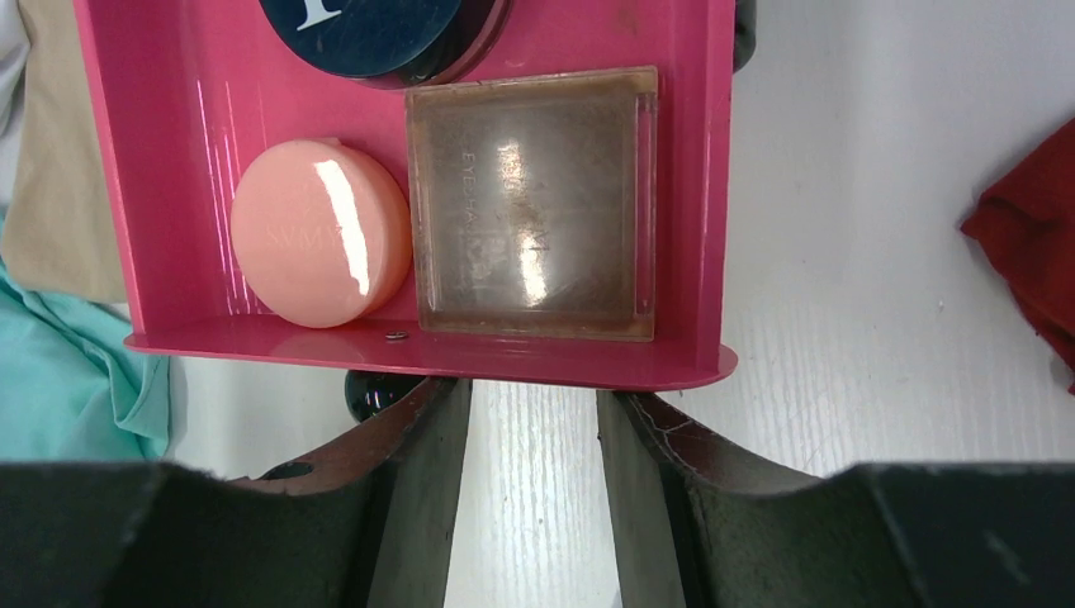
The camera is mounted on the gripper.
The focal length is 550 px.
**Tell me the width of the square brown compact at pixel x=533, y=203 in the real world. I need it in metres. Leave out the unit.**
0.064

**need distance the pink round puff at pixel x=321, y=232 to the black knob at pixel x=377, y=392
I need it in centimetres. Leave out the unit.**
7.3

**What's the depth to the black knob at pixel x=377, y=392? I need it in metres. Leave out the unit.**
0.202

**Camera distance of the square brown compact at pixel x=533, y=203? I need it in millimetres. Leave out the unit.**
138

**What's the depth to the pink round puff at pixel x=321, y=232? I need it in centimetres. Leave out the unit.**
15.2

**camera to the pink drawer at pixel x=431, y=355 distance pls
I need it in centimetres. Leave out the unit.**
13.7

